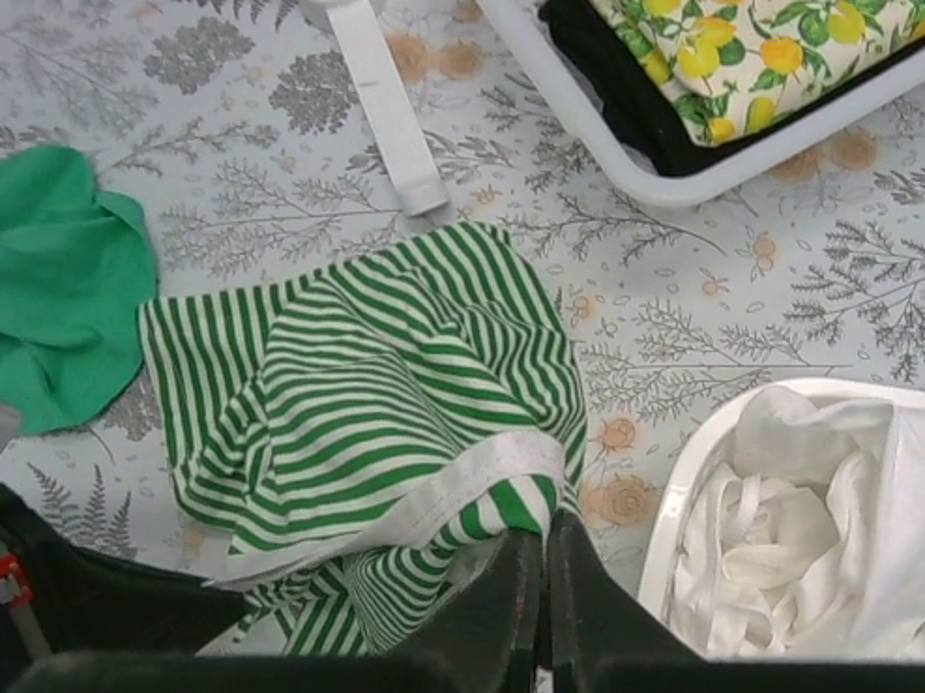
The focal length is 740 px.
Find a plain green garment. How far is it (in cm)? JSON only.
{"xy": [53, 250], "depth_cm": 42.8}
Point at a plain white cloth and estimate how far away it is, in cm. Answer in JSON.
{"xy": [843, 540], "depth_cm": 32.9}
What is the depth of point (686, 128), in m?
0.422
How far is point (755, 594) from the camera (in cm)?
36.0
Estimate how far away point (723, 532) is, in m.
0.348
